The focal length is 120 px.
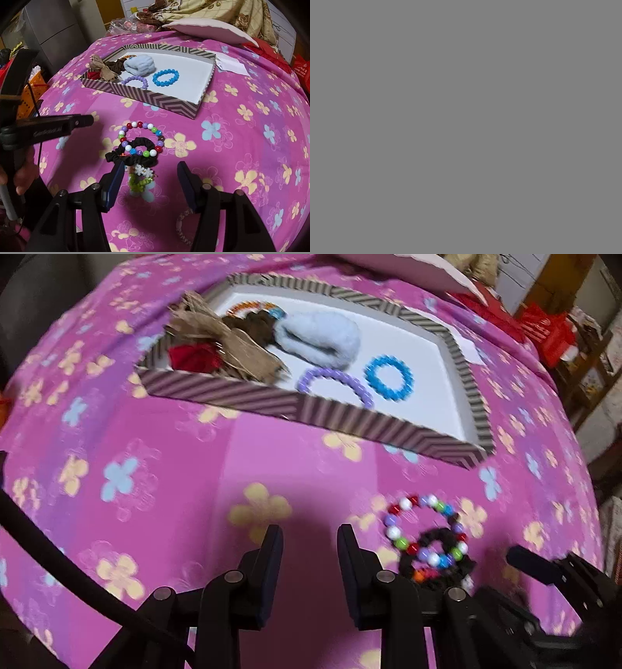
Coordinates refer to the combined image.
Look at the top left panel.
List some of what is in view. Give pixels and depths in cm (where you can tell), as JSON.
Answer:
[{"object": "pink cloth", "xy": [242, 135], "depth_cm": 15.4}, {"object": "multicolour bead bracelet", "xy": [142, 138]}, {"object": "striped tray", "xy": [147, 95], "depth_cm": 19.5}, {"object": "black scrunchie", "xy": [136, 160], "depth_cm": 14.6}]

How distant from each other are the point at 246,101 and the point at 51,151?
457 millimetres

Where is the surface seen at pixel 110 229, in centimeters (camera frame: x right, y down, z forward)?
(-5.5, 13.6, 11.8)

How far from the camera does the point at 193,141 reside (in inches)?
6.60

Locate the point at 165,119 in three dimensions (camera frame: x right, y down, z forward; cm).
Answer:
(2.6, -2.2, 19.6)

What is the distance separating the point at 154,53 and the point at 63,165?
410mm

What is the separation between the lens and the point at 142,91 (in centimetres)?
19.4

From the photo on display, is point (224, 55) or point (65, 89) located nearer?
point (224, 55)

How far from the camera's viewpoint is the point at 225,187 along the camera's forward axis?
124mm

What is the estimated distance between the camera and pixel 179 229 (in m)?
0.105

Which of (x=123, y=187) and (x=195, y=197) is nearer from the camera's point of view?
(x=195, y=197)

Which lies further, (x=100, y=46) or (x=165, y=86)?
(x=100, y=46)

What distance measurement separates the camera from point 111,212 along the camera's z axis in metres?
0.132

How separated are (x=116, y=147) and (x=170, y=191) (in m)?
0.107

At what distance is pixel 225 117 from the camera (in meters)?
0.177

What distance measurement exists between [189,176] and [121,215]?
111 millimetres

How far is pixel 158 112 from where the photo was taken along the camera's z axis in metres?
0.206

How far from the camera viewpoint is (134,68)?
266 millimetres
